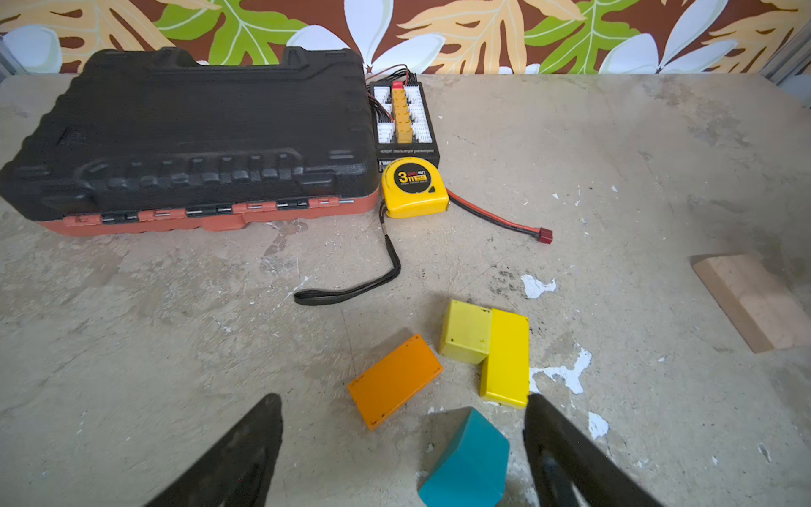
Q: Does the black case at 161,132 appear to the left or to the right of the tape measure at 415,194 in the frame? Format: JSON
A: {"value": "left"}
Q: Horizontally in the photo, is the path from the orange brick at 406,370 to the black case at 161,132 to the right or to the left? Format: JSON
A: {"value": "left"}
Q: Measured against the yellow cube at 466,326, does the black case at 161,132 sit left or right in the frame? Format: JSON
A: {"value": "left"}
Q: On the screen, to get to the tape measure, which vertical direction does the orange brick at 406,370 need to take? Format: JSON
A: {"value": "up"}
Q: Is 20 cm forward too far, in the sense that the gripper's fingertips would go past the yellow cube at 466,326? Format: JSON
A: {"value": true}
